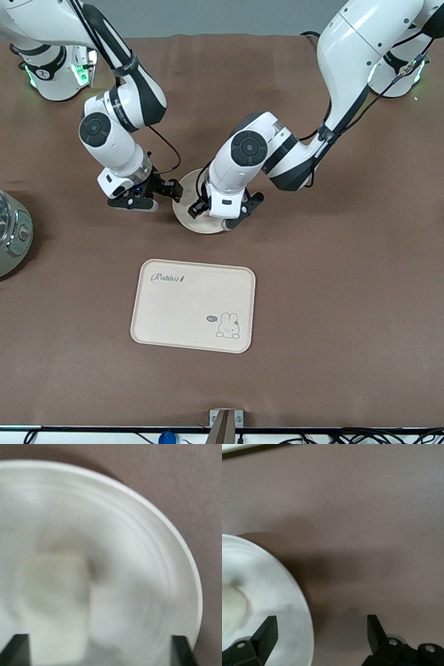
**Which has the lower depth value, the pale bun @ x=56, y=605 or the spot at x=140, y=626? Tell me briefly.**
the pale bun @ x=56, y=605

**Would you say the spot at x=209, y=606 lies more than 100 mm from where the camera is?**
Yes

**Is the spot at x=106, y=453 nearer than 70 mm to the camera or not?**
No

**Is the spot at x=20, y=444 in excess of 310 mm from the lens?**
No

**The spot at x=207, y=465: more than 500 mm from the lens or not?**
No

